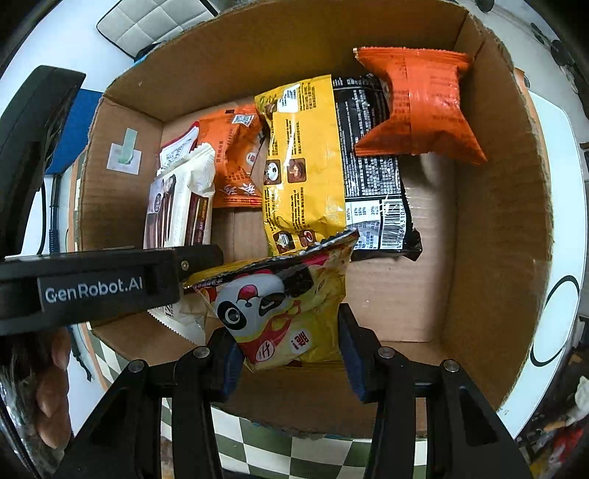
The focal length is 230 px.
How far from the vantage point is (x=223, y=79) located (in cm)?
16.2

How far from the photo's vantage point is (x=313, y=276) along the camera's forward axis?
88mm

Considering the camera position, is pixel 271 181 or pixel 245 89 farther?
pixel 245 89

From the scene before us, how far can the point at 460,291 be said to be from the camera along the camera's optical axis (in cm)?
14.2

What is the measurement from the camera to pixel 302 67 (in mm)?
150

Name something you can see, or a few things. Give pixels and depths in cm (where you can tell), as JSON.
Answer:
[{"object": "yellow panda snack bag", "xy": [283, 306], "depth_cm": 8.8}, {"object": "black pack", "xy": [375, 184], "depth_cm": 13.7}, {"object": "box", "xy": [496, 240]}]

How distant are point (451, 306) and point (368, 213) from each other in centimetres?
11.2

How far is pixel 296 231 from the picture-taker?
0.530ft

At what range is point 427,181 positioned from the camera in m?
0.158

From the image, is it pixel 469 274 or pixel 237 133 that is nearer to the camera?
pixel 469 274

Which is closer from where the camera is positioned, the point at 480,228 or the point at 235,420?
the point at 480,228

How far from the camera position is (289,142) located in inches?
5.78

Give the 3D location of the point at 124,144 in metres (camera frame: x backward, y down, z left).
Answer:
(-0.183, -0.119, 0.189)

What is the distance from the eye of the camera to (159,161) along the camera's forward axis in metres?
0.230

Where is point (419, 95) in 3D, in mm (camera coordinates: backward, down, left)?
(-85, -82, -67)

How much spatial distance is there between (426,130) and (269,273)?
0.108 meters

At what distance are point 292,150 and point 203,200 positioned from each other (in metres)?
0.069

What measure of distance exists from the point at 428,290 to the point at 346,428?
130 millimetres
